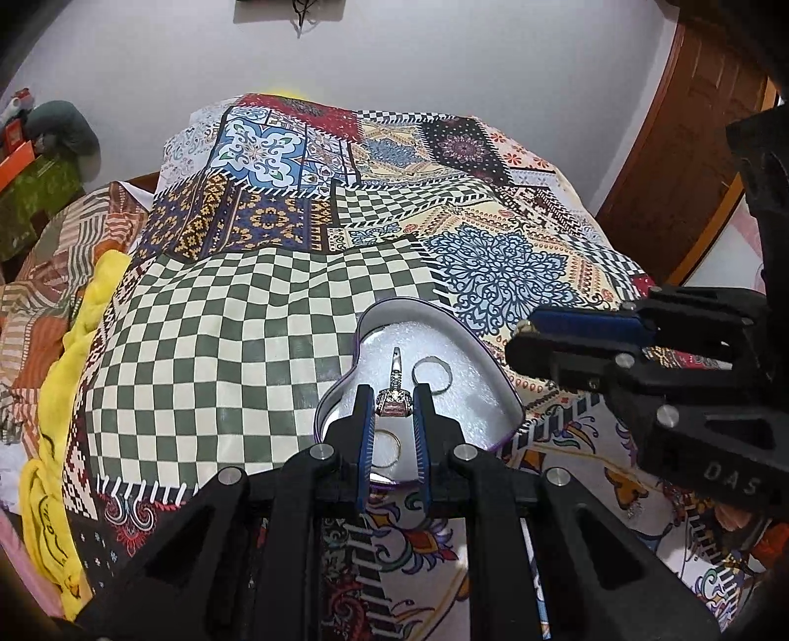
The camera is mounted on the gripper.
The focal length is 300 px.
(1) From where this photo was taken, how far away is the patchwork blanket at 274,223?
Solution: 11.2 inches
